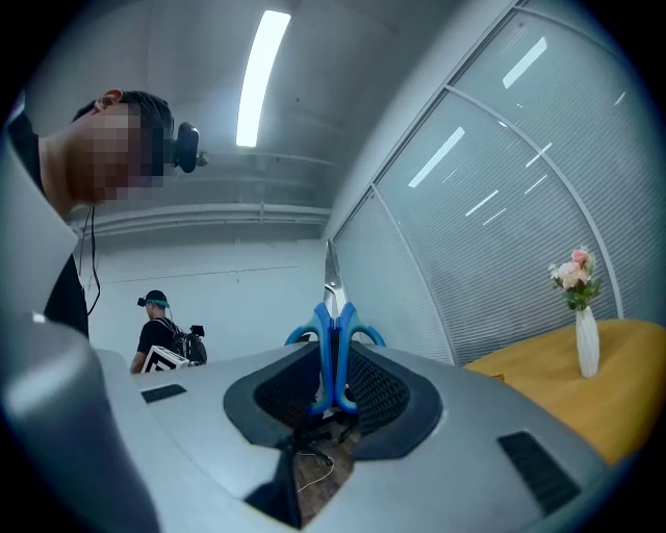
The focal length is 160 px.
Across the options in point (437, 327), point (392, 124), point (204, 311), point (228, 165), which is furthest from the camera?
point (228, 165)

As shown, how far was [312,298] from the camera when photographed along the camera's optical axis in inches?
82.32

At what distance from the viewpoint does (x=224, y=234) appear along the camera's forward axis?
1963 millimetres

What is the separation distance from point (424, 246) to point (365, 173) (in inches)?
40.42

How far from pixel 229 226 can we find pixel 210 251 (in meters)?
0.48

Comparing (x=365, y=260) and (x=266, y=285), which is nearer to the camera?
(x=365, y=260)

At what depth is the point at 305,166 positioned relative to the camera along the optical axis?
85.93 inches

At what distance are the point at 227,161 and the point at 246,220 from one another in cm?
92.0

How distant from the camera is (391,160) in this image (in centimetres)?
124.5

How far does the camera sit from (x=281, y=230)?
7.887ft

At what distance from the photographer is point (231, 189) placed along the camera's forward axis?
1.95 m

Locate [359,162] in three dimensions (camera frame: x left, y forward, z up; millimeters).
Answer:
(-294, 1620, 1186)

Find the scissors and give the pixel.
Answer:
[334, 344]

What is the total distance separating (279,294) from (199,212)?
55.71 inches

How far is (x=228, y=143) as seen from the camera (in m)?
1.49

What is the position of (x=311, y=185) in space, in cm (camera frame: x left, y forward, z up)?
(35.8, 234.2, 127.3)

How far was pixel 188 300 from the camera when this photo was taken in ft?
4.68

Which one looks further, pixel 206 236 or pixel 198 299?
pixel 206 236
